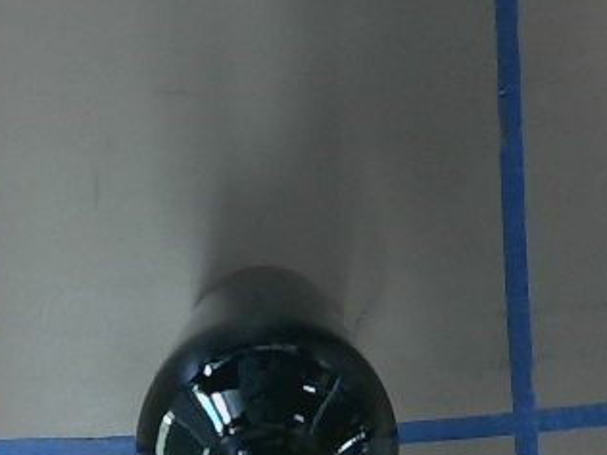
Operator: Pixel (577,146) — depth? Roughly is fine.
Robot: It's 39 centimeters away.
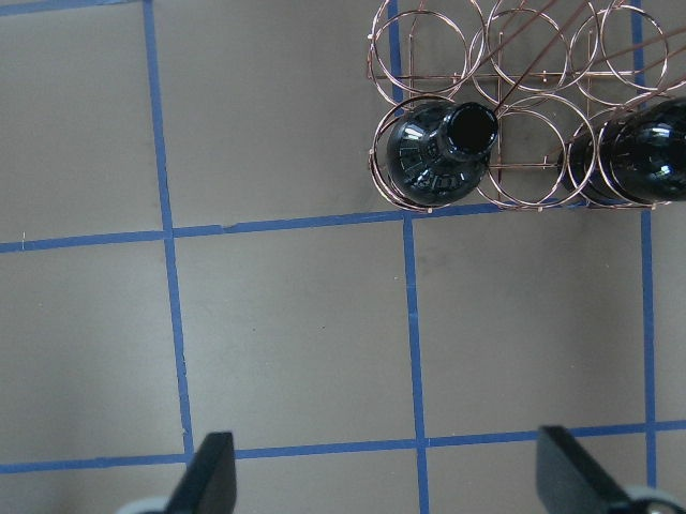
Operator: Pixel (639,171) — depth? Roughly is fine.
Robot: It's 35 centimeters away.
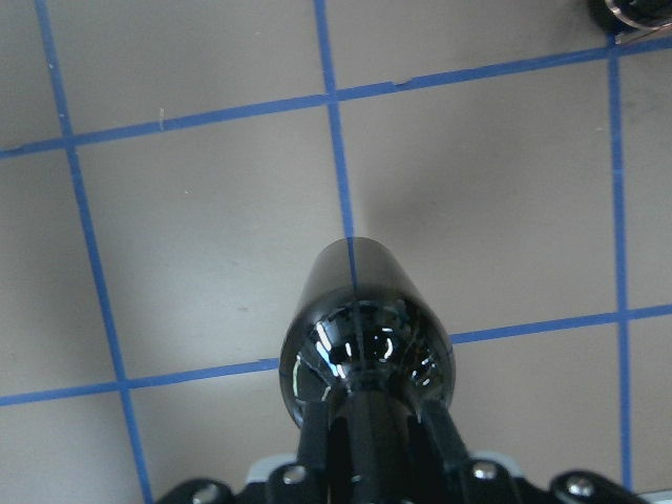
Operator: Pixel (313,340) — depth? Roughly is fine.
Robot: It's 20 centimeters away.
